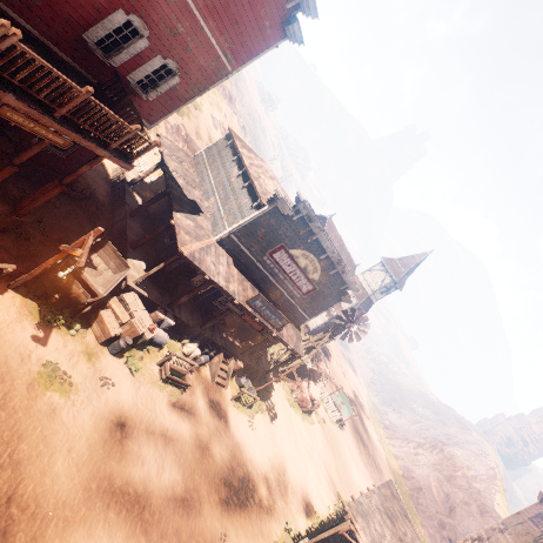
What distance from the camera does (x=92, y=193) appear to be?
1942cm

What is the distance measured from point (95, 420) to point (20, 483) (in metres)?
2.86

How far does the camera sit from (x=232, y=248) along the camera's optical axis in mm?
18781

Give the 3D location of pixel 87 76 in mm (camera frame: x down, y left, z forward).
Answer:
(-6259, 5827, 12322)

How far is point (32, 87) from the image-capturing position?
9051 mm

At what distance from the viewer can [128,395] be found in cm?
1414

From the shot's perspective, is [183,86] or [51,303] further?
[183,86]

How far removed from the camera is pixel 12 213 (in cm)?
1230

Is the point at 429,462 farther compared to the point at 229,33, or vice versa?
the point at 429,462

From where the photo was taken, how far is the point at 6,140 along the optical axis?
12248 mm

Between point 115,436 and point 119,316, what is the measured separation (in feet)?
14.0

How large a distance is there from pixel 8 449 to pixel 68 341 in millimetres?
3883

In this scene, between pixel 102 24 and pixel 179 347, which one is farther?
pixel 179 347

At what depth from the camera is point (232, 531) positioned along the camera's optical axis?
49.9 ft

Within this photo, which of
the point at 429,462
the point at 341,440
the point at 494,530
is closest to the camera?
the point at 494,530

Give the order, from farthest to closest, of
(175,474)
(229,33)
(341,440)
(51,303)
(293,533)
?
1. (341,440)
2. (293,533)
3. (175,474)
4. (229,33)
5. (51,303)

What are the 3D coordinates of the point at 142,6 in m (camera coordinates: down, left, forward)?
(-7.74, 3.70, 10.97)

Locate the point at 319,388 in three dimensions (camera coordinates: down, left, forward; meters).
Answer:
(9.82, -4.18, 32.07)

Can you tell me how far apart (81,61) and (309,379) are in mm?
26718

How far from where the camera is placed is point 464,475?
57.1m

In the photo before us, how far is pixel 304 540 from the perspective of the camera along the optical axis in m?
17.8

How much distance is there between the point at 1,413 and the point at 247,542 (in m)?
10.9

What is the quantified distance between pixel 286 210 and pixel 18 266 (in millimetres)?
10435
